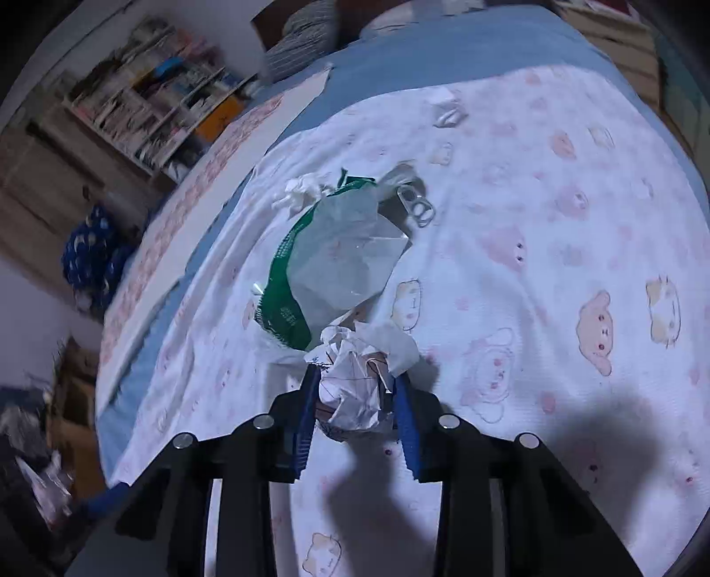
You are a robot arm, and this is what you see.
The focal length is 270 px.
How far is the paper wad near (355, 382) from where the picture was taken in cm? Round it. 10 cm
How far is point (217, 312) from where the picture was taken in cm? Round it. 25 cm
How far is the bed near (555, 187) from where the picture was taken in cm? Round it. 12 cm
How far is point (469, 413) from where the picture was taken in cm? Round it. 10 cm
